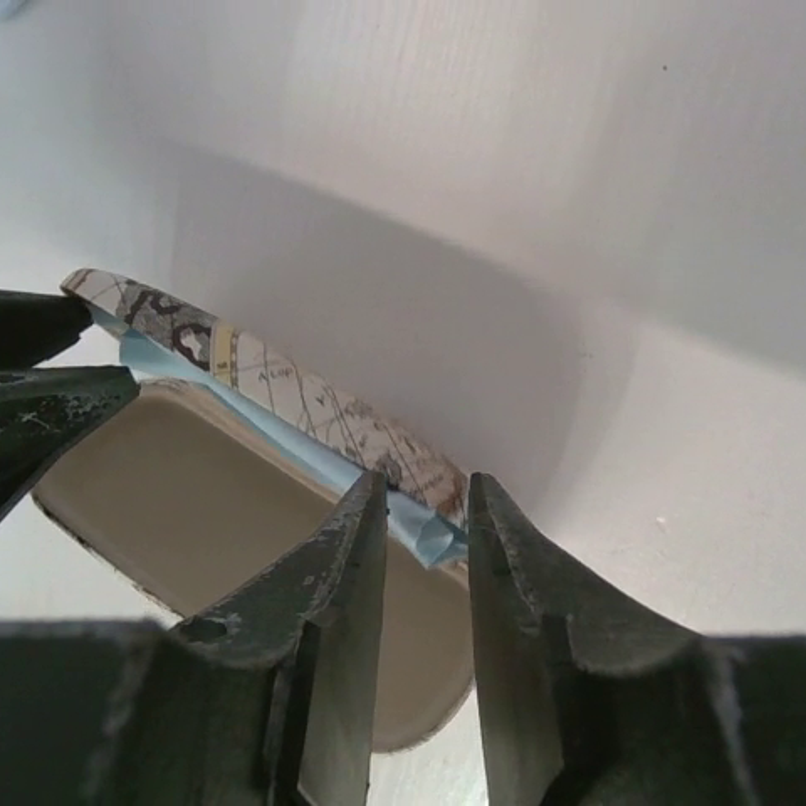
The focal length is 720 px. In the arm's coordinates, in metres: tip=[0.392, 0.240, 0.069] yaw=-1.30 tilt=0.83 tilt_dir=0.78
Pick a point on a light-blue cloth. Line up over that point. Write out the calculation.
Light-blue cloth: at (420, 528)
Where the gripper would land: (531, 426)
Gap right in the picture ≈ -0.010 m
Gap up in the picture ≈ -0.016 m
Picture right, in the arm's axes = (cos(yaw), sin(yaw)) = (cos(-1.30), sin(-1.30)) = (0.267, -0.964)
Picture up, in the arm's axes = (-sin(yaw), cos(yaw)) = (0.964, 0.267)
Move = gap right × picture right + gap up × picture up = -0.010 × (0.267, -0.964) + (-0.016) × (0.964, 0.267) = (-0.018, 0.005) m
Goal = tip + move = (0.392, 0.240) + (-0.018, 0.005) = (0.374, 0.245) m
Distance to move = √((-0.018)² + 0.005²) = 0.019 m
Lined up before the move (within 0.02 m)? 0.019 < 0.02, so yes
